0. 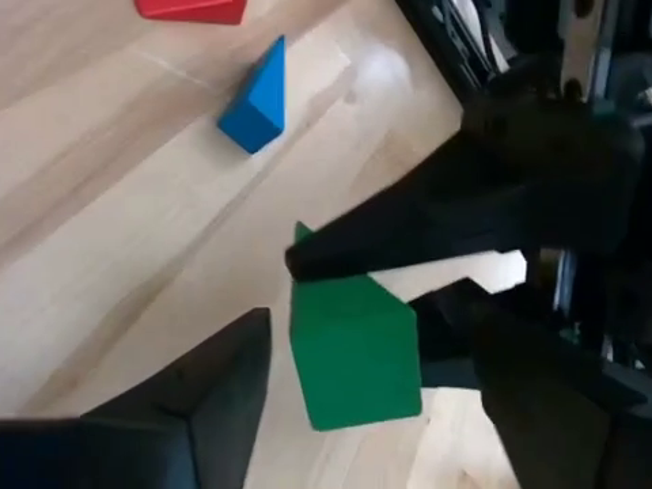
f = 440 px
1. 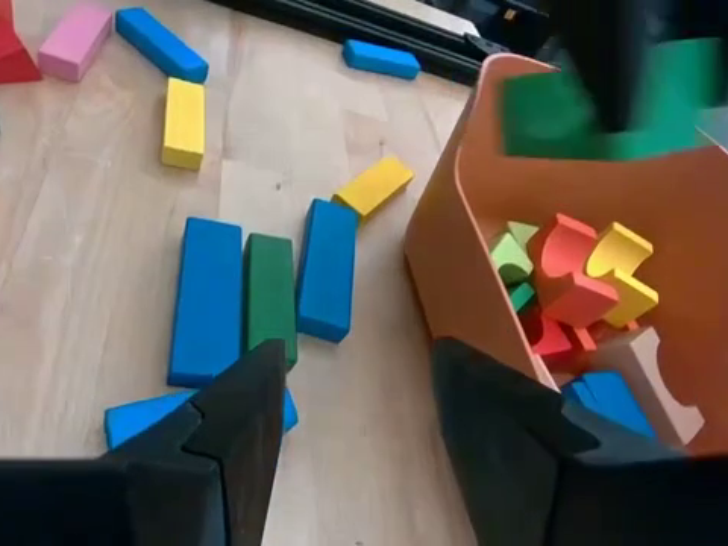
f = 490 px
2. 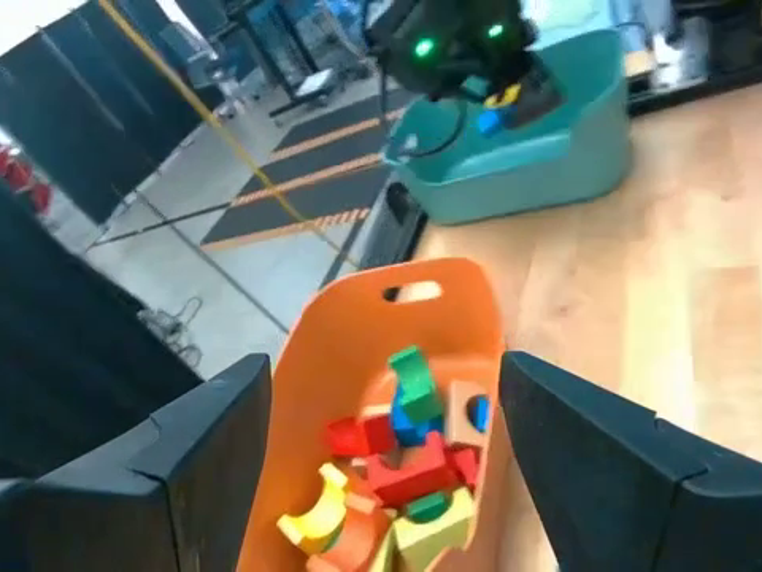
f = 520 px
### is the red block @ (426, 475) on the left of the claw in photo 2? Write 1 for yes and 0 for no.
0

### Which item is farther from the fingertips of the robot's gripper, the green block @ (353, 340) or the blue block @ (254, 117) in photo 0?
blue block

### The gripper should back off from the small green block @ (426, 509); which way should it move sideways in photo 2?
left

